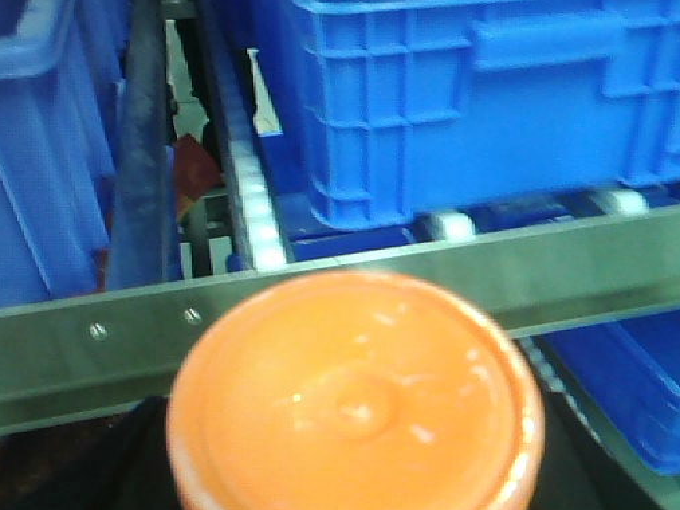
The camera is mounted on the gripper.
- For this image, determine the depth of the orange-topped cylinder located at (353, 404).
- 3.4 in.
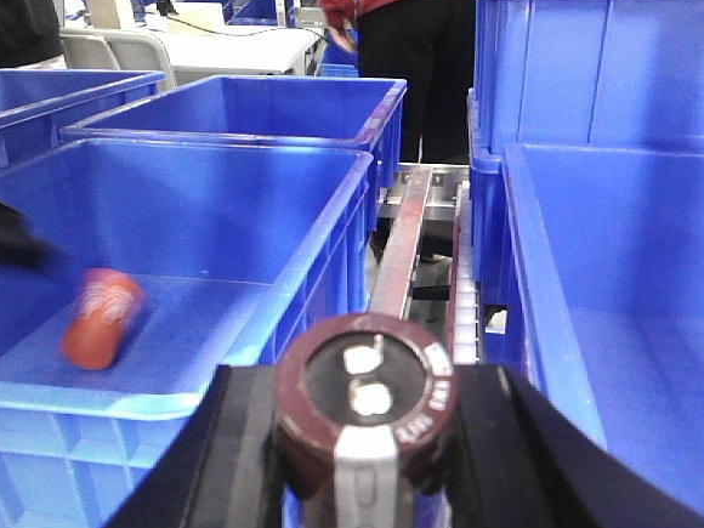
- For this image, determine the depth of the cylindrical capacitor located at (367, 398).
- 3.7 in.
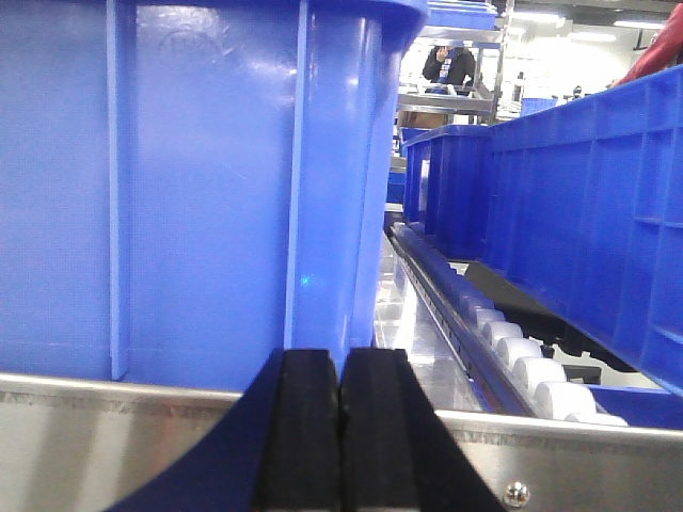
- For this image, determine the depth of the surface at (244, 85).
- 7.7 in.
